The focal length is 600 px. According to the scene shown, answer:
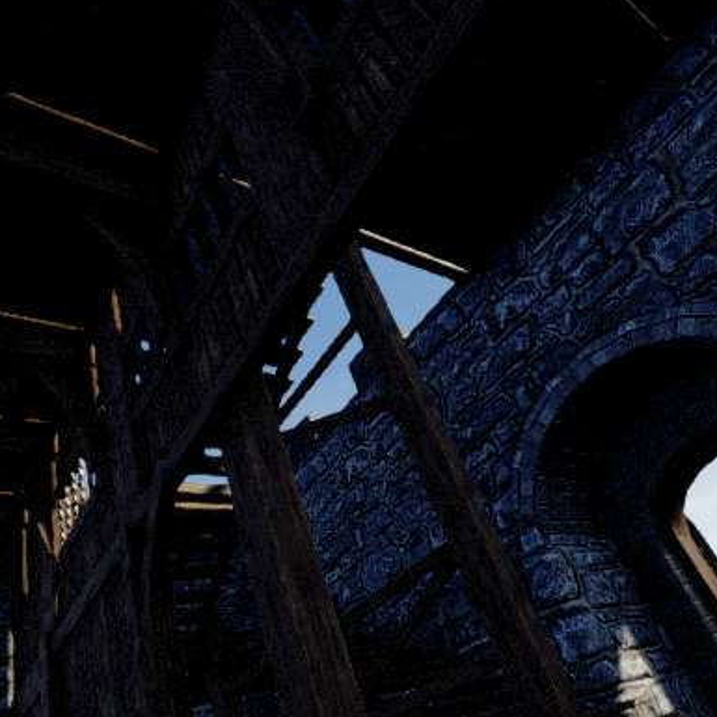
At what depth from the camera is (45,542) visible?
6.73 m

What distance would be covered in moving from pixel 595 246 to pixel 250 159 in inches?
173

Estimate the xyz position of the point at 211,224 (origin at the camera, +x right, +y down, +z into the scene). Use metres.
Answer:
(-1.12, -0.97, 4.59)

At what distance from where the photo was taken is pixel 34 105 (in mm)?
5011

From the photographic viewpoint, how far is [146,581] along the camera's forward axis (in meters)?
4.32

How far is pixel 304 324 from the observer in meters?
7.06

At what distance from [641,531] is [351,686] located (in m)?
5.47

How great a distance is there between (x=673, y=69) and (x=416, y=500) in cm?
554

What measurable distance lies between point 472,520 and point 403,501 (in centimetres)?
395

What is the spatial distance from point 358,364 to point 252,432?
8.58 metres

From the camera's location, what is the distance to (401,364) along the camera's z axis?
18.4 ft

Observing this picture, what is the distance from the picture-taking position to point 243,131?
4243mm

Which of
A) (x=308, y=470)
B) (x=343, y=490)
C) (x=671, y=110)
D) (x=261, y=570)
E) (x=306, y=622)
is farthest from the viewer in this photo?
(x=308, y=470)

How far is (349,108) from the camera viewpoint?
3.36 m

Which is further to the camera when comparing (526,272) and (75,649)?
(526,272)

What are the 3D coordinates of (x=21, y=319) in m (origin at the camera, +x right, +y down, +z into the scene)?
(-3.71, -0.41, 6.39)

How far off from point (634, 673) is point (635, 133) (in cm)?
556

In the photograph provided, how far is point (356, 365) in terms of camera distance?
40.7ft

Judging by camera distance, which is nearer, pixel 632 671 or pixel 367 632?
pixel 632 671

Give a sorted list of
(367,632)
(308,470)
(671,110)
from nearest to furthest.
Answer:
1. (671,110)
2. (367,632)
3. (308,470)

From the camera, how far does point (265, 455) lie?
3757mm

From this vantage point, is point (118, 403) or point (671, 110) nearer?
point (118, 403)

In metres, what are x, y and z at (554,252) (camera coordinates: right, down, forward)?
(2.23, -1.15, 7.42)
